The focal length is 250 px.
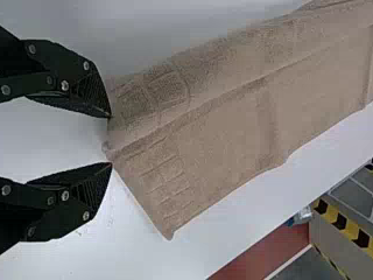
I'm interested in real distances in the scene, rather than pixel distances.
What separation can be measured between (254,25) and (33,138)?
26.2 centimetres

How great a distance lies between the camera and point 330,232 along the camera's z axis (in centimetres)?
219.9

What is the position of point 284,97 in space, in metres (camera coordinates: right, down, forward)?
(0.138, -0.060, 0.352)

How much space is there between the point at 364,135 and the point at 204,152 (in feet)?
1.26

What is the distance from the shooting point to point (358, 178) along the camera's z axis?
219.5cm

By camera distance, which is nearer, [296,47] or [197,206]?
[296,47]

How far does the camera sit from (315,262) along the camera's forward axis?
3100 mm

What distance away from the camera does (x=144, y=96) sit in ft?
0.84

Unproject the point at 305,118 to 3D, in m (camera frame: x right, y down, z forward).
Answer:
(0.189, -0.034, 0.391)

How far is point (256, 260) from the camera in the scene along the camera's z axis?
7.703 ft

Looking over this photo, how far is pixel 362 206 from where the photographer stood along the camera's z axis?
1976 mm

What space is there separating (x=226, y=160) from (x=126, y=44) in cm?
20.1

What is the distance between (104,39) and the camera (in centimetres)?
23.1

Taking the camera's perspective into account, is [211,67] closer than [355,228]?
Yes

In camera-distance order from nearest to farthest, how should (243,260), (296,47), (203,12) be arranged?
(203,12) < (296,47) < (243,260)

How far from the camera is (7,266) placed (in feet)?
0.92

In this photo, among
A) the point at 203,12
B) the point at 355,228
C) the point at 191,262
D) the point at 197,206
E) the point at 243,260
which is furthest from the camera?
the point at 243,260

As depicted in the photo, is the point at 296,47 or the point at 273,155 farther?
the point at 273,155

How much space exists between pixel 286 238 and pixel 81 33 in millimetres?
2648

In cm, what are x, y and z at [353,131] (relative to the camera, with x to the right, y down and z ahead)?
(32.8, -1.7, 47.7)

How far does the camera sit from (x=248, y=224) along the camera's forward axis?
1.505 ft

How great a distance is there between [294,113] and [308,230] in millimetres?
2635
